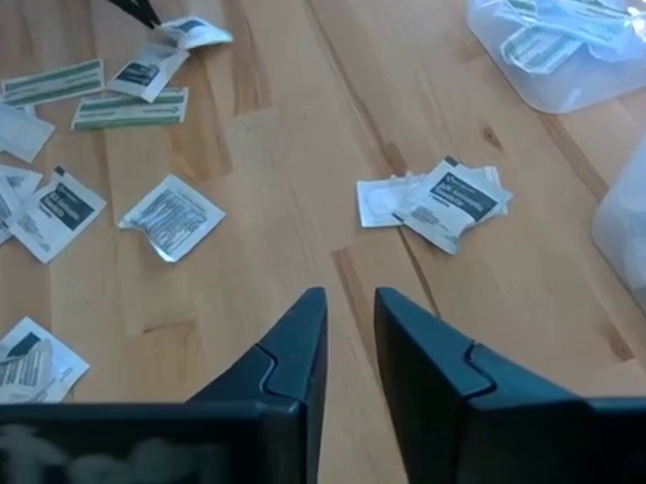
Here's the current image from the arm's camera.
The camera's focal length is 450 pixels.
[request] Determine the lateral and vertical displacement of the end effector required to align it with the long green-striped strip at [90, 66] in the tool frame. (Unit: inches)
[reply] left by 7.9 in / up by 2.3 in
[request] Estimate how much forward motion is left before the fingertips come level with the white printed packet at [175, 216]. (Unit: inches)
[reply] around 7.2 in
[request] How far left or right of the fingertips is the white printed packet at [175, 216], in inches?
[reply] left by 4.1 in
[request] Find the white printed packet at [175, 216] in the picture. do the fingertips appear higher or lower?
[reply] lower
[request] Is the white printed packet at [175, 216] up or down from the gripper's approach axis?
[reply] down
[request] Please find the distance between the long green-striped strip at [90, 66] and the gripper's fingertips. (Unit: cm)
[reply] around 36.3 cm
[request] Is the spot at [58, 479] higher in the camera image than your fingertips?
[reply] no
